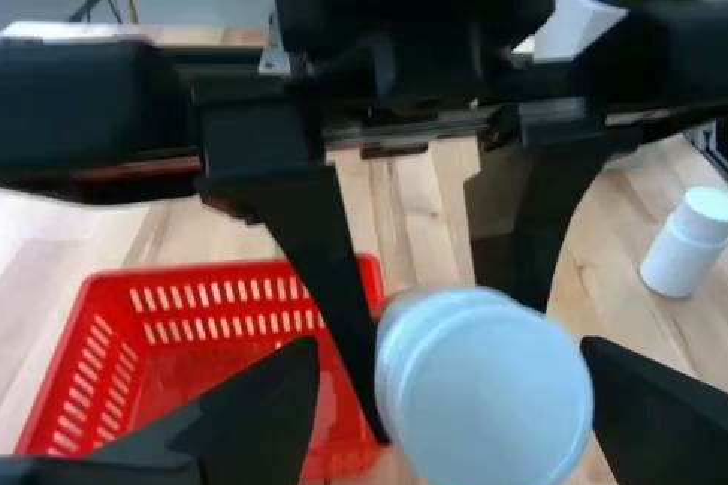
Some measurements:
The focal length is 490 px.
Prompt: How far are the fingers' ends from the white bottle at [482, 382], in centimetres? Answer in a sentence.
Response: Measured from the fingertips, the white bottle at [482, 382] is 2.5 cm away.

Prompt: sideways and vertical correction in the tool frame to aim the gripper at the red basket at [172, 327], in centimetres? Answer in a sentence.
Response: In the gripper's frame, pointing the fingers straight at the red basket at [172, 327] calls for a shift of 14.7 cm to the left and 6.9 cm down.

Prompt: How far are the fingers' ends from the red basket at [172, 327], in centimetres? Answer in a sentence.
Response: Measured from the fingertips, the red basket at [172, 327] is 22.3 cm away.

